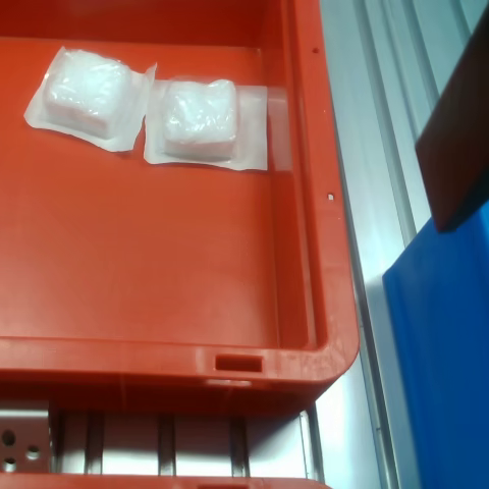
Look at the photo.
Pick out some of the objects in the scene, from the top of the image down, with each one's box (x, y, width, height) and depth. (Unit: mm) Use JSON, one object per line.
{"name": "white packaged gauze pad", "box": [24, 48, 132, 104], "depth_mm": 414}
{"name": "white packaged gauze pad", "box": [145, 79, 122, 91], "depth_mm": 410}
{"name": "blue plastic bin", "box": [383, 205, 106, 283], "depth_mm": 322}

